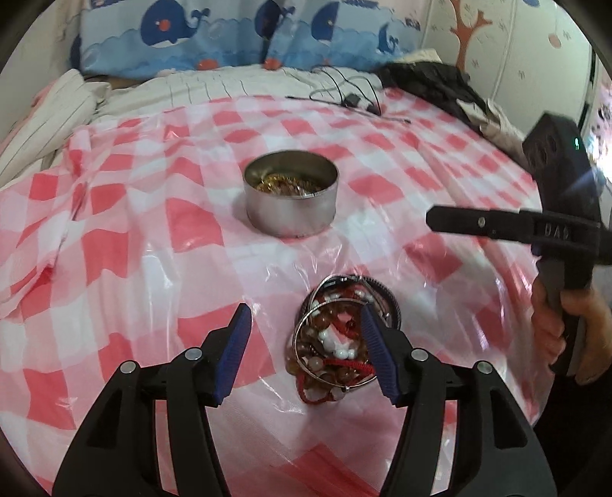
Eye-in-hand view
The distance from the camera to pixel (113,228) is 170 mm.
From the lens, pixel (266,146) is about 337 mm away.
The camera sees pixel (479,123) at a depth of 507 mm.
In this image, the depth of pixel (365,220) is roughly 243 mm.
